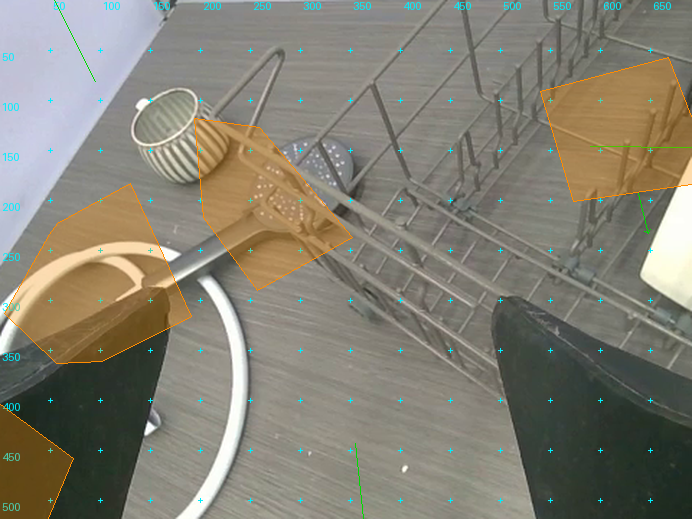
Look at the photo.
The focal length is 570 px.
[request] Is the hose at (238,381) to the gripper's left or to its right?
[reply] left
